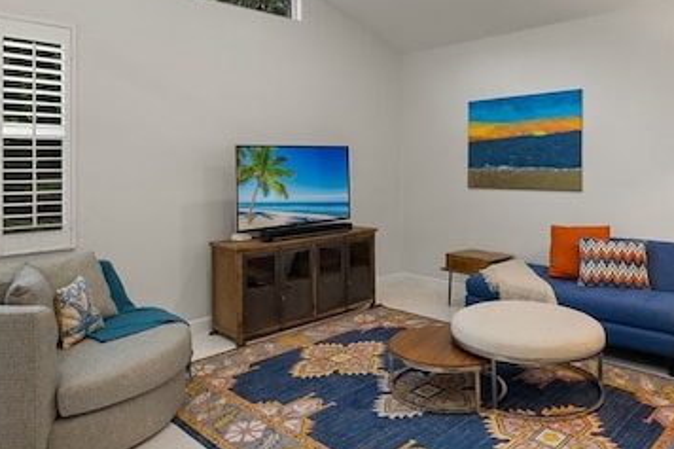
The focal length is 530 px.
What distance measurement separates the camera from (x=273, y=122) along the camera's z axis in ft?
15.9

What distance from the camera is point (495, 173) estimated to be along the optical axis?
16.6ft

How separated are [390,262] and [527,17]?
2953mm

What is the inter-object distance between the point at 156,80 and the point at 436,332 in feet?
9.17

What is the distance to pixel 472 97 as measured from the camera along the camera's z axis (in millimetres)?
5188

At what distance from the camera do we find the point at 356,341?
4.06 metres

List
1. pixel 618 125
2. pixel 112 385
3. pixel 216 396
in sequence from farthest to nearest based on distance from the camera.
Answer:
pixel 618 125 > pixel 216 396 > pixel 112 385

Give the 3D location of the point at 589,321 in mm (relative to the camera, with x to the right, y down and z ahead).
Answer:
(1473, 552, 3001)

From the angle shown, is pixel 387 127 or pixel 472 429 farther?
pixel 387 127

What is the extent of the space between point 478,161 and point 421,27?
1480 millimetres

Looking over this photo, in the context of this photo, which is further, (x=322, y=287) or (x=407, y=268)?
(x=407, y=268)

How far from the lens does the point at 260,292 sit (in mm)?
4213

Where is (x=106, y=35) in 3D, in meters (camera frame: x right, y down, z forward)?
(-1.64, -1.38, 3.86)

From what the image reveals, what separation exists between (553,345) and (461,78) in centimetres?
335

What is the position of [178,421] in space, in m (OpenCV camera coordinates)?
(-0.81, 1.01, 2.99)

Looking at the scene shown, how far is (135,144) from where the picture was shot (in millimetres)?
4071

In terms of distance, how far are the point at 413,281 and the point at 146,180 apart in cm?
306

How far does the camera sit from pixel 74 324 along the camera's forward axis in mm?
3009

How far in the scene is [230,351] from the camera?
158 inches

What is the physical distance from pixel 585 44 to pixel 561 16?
34 centimetres

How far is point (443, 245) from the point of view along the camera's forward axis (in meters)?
5.63

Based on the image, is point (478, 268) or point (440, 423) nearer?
point (440, 423)

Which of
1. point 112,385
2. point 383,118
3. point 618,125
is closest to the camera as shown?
point 112,385
